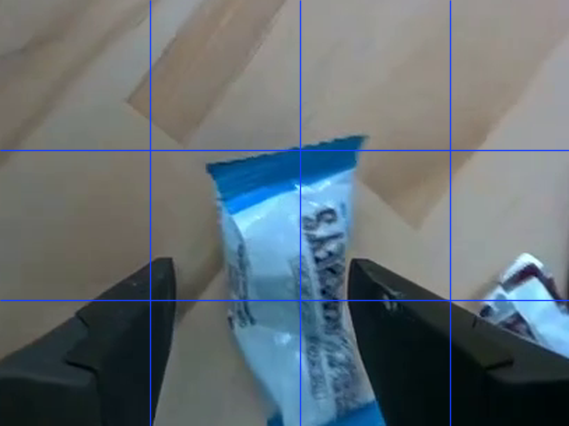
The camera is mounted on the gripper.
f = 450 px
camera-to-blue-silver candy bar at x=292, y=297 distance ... 10 cm
